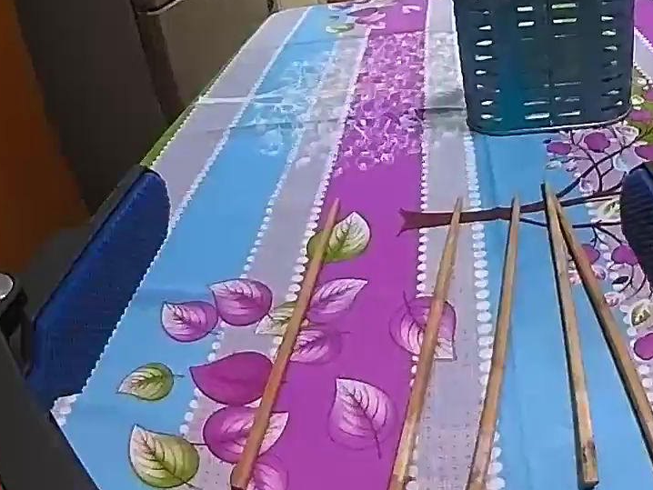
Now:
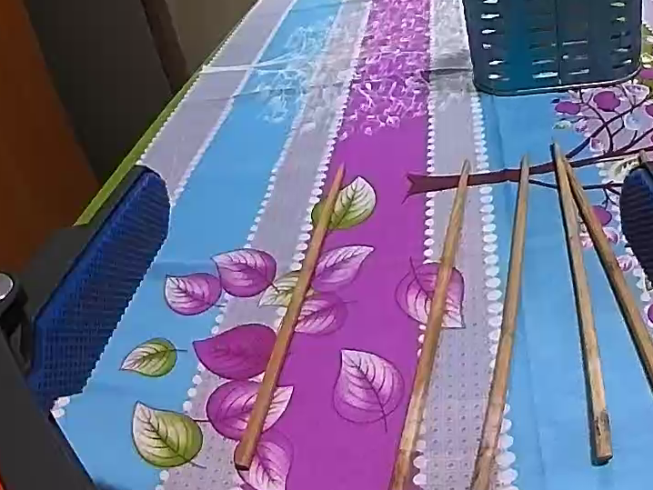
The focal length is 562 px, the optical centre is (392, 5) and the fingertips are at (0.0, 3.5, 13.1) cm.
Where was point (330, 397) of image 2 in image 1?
[325, 424]
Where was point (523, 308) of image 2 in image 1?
[513, 342]
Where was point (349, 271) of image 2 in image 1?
[344, 303]
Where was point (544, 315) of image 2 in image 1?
[533, 349]
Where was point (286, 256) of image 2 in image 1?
[282, 287]
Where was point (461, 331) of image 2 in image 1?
[453, 362]
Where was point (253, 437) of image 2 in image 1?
[250, 459]
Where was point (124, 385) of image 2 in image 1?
[121, 407]
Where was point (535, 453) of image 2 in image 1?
[524, 479]
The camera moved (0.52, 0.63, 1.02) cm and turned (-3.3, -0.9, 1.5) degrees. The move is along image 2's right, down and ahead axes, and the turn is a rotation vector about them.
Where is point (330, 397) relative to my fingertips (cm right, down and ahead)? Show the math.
Match in image 1: (325, 424)
Lens distortion: too large to triangulate
Depth by eye ≈ 21.8 cm
Right of the camera ≈ -2.9 cm
Down from the camera ≈ 18.7 cm
From the fingertips = (right, down, depth) − fingertips = (-2.9, 18.7, 21.8) − (0.0, 3.5, 13.1) = (-2.9, 15.2, 8.7) cm
Between the fingers? no
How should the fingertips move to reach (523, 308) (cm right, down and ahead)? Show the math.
Match in image 1: (513, 342)
Lens distortion: too large to triangulate
Depth by eye ≈ 25.2 cm
Right of the camera ≈ 6.7 cm
Down from the camera ≈ 15.6 cm
From the fingertips = (right, down, depth) − fingertips = (6.7, 15.6, 25.2) − (0.0, 3.5, 13.1) = (6.7, 12.1, 12.1) cm
Between the fingers? no
